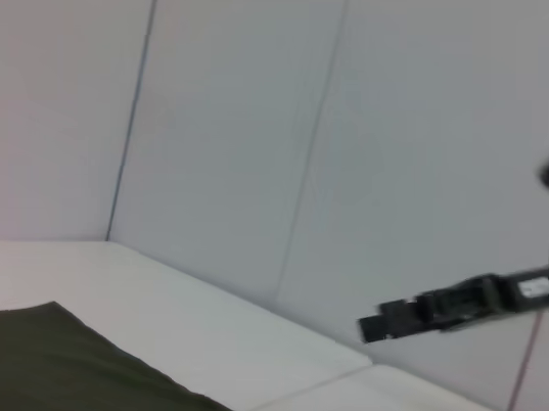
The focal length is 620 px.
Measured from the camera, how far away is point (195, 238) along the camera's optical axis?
3.415 ft

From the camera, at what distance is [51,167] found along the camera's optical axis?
39.51 inches

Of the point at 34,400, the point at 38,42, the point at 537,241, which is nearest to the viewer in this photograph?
the point at 34,400

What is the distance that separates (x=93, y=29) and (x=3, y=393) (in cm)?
66.8

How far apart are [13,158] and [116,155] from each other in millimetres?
197

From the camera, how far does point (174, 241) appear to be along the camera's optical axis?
106.4 cm

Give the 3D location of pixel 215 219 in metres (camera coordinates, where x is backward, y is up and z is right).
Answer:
(-1.022, -0.023, -0.098)

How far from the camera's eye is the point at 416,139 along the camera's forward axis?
2.790 feet

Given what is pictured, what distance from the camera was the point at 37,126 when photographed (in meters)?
0.966

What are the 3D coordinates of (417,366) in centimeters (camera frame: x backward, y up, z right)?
(-82.9, -21.4, 18.9)

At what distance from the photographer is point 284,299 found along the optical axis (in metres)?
0.945

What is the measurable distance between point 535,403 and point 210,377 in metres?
0.396

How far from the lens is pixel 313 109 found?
0.936 metres

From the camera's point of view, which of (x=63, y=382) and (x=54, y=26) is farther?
(x=54, y=26)

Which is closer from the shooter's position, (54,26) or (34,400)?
(34,400)

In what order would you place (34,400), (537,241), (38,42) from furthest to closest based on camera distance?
(38,42), (537,241), (34,400)

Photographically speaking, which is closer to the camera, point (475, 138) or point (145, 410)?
point (145, 410)

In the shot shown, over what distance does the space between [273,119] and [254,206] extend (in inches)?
5.49

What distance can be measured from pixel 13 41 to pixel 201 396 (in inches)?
24.08

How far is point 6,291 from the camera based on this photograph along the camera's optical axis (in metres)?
0.746

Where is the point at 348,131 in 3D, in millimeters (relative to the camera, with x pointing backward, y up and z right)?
(-904, 107, 106)

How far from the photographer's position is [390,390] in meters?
0.743

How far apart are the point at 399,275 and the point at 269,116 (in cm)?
32.1
